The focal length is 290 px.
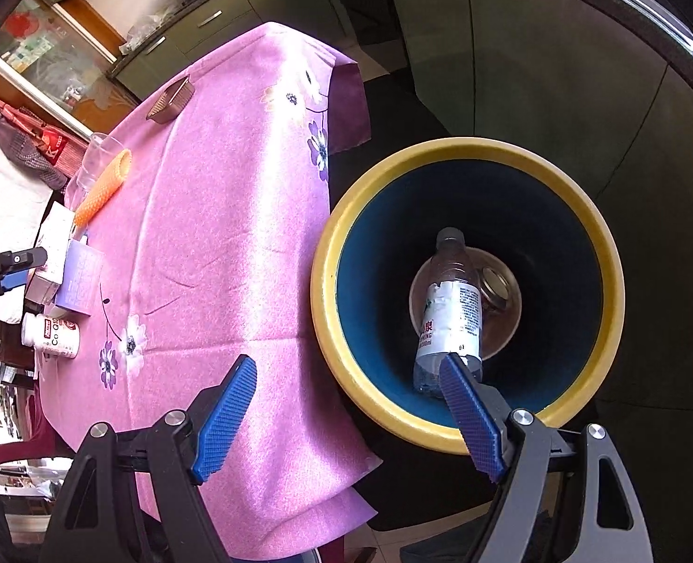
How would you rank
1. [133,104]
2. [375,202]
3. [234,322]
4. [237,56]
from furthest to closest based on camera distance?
[133,104] → [237,56] → [375,202] → [234,322]

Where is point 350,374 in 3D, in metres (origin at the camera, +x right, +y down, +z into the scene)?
(0.002, 0.060, 0.180)

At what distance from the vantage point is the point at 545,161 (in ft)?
0.595

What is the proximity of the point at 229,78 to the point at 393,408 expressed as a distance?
0.401 metres

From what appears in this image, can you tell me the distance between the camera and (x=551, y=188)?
0.180m

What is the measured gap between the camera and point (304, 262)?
0.708ft

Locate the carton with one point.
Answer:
(50, 245)

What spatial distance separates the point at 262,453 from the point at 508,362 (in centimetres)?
23.7

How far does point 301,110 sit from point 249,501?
0.325m

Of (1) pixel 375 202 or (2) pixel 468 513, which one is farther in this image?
(2) pixel 468 513

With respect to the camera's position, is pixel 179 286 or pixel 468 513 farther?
pixel 468 513

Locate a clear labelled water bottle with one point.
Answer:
(450, 315)

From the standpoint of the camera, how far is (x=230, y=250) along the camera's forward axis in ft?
0.609

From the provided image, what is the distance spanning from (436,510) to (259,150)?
94.7 centimetres

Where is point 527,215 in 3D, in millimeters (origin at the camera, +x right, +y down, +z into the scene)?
(157, -58, 210)

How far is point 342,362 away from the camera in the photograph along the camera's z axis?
0.185 m

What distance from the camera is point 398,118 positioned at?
1025mm

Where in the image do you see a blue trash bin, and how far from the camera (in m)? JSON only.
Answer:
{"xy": [347, 376], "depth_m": 0.181}

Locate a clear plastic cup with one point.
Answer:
(501, 301)

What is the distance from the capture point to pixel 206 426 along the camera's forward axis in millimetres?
69

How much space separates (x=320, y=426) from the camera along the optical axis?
7.87 inches
